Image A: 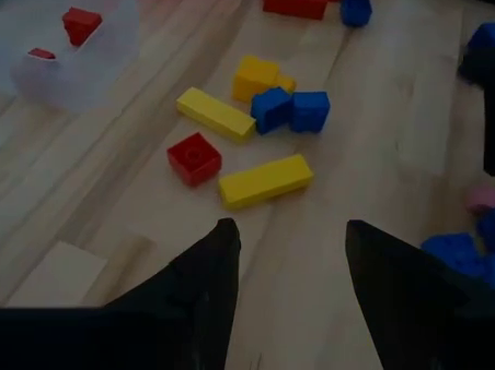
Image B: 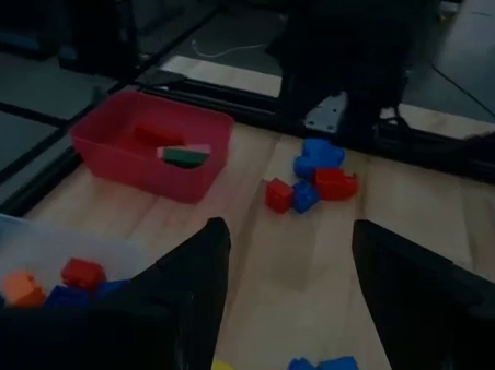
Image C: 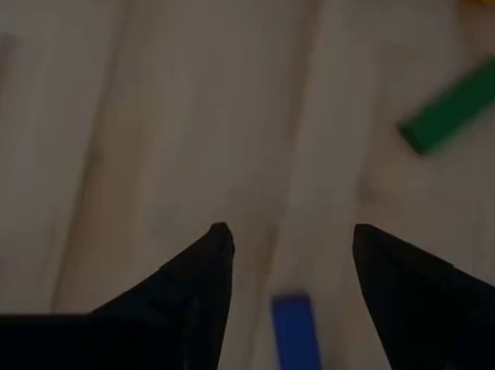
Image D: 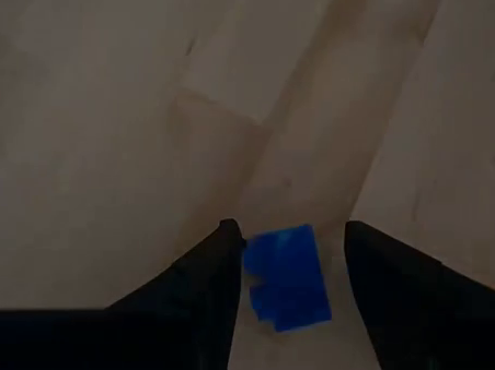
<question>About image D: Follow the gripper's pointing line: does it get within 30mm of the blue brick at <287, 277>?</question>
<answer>yep</answer>
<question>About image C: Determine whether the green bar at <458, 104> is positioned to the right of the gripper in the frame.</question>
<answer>yep</answer>
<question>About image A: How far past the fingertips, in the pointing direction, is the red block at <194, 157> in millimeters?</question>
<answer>174</answer>
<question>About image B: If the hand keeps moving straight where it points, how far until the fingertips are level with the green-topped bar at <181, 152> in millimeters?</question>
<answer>370</answer>
